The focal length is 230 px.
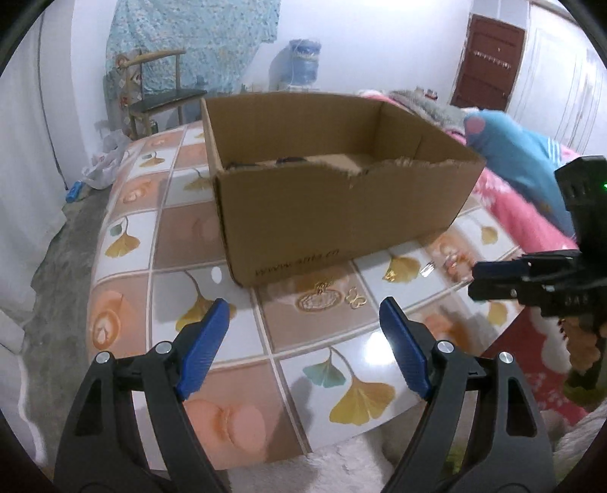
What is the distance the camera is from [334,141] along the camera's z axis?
1.135 feet

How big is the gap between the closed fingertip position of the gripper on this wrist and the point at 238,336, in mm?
71

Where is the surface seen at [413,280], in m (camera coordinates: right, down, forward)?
(0.113, 0.040, 0.223)

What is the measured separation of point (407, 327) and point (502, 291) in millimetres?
124

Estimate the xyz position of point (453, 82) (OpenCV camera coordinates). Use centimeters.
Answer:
(203.0, -217.6, 212.7)

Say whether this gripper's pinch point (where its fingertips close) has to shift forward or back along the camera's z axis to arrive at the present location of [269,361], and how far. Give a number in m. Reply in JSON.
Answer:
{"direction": "forward", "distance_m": 0.023}

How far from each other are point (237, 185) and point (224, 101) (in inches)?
7.92

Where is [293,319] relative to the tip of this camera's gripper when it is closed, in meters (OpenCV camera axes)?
(-0.009, 0.028, 0.050)

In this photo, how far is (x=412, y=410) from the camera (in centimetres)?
13.2

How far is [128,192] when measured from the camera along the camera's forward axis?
266mm

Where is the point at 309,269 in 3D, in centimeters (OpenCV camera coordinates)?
(0.3, 2.5, 21.0)

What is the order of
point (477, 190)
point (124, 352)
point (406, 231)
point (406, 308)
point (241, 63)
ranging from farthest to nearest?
point (241, 63)
point (477, 190)
point (406, 231)
point (406, 308)
point (124, 352)

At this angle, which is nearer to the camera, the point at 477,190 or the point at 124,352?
the point at 124,352

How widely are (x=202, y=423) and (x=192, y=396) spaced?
0.071 feet

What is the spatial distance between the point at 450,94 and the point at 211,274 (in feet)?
11.76

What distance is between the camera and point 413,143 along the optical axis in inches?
11.26

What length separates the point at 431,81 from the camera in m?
2.04

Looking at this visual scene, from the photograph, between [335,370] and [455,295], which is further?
[455,295]

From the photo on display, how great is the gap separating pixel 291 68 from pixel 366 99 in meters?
1.61

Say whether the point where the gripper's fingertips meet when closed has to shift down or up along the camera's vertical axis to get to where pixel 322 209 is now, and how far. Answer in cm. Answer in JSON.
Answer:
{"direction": "up", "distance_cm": 5.6}

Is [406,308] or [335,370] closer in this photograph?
[335,370]

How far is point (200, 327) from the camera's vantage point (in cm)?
8.2

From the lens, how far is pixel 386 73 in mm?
1834

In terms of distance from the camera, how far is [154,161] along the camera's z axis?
0.33 meters

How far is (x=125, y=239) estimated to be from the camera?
0.21 meters

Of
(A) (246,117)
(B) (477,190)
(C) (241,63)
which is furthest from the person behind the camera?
(C) (241,63)

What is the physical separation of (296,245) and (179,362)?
12.3cm
